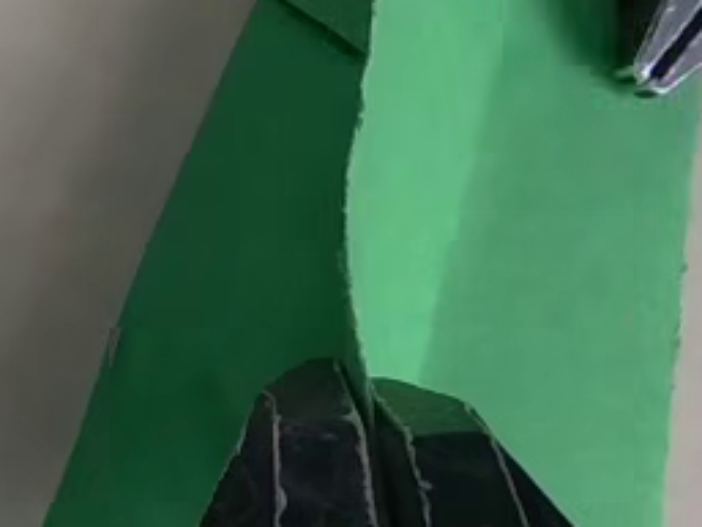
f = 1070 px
Operator: Which one is farther, camera-wise: the point at column 230, row 337 or the point at column 422, row 39? Tell me briefly.
Robot: The more distant is the point at column 422, row 39.
Operator: Say the depth of the point at column 422, row 45. Measure in millimetres. Tell me briefly.
Robot: Depth: 143 millimetres.
Operator: Checking: how far is the point at column 116, row 511 from my camera right now, in millimetres? Tell me briefly.
Robot: 103 millimetres from the camera.
Operator: Distance between the point at column 422, row 39 and the point at column 230, row 337 please
Measure in millimetres. Tell me briefly.
Robot: That's roughly 51 millimetres.
Operator: What is the true 3D distance from the point at column 181, row 6 to the point at column 116, row 511, in millimetres? Tell me briefly.
Robot: 66 millimetres
